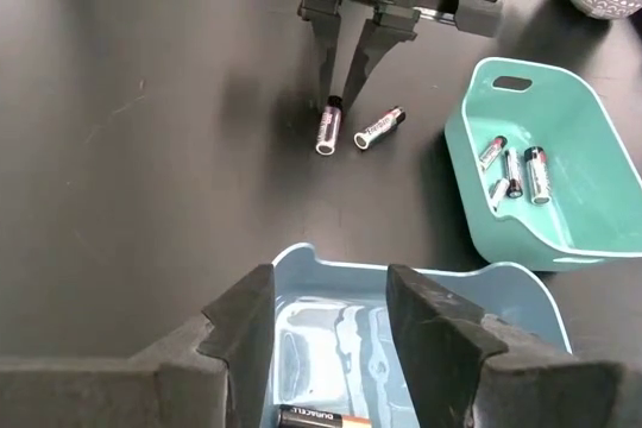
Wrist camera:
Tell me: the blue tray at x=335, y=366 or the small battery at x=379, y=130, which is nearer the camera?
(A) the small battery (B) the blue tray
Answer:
B
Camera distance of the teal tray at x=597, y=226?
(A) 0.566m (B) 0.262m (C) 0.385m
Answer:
B
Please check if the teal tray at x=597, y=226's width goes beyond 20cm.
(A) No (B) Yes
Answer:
A
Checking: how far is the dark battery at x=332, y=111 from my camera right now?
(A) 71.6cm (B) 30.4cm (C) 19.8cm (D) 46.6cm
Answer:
B
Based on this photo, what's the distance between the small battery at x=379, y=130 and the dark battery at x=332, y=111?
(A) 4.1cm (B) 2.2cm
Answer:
A
